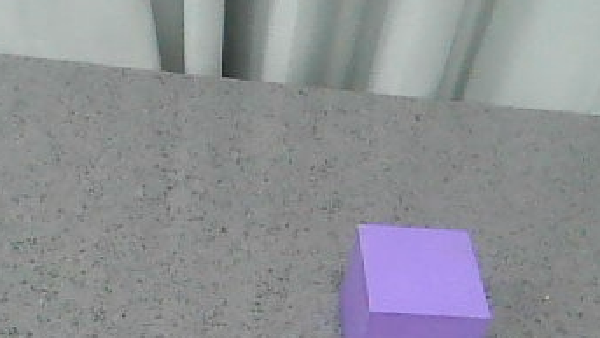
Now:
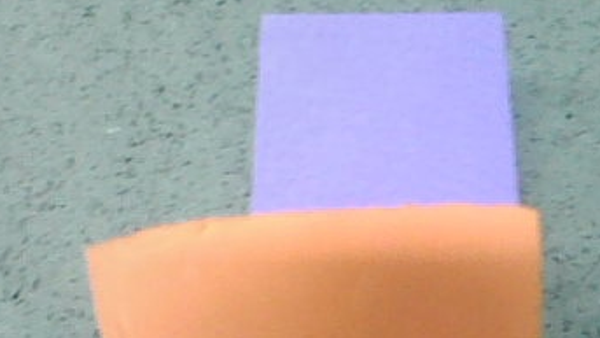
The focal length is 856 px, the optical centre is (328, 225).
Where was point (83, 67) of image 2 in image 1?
[225, 256]
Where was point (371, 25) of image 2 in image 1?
[411, 231]
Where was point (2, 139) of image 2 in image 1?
[184, 289]
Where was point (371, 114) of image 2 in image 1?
[418, 267]
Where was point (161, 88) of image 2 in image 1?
[271, 269]
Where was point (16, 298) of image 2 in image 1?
out of view
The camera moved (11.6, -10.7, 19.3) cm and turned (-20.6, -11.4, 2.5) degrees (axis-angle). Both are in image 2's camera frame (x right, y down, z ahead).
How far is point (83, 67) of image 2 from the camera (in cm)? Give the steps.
Match in image 1: (225, 256)
Lens distortion: small
Corrected for the turn = (225, 256) rotated by (20.6, 11.4, -2.5) degrees = (391, -61)
Disparity in x = 391 - 83 = 308 px
Pixels from centre = 391 - 328 = 63 px
Depth = (focal length · move right - pixels from centre · move ahead) / disparity = (856 · 11.6 - 63 · 19.3) / 308 = (9929.6 - 1215.9) / 308 = 8713.7 / 308 = 28.3 cm
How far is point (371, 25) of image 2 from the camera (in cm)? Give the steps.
Match in image 1: (411, 231)
Lens distortion: small
Corrected for the turn = (411, 231) rotated by (20.6, 11.4, -2.5) degrees = (595, -106)
Disparity in x = 595 - 371 = 224 px
Pixels from centre = 595 - 328 = 267 px
Depth = (focal length · move right - pixels from centre · move ahead) / disparity = (856 · 11.6 - 267 · 19.3) / 224 = (9929.6 - 5153.1) / 224 = 4776.5 / 224 = 21.3 cm
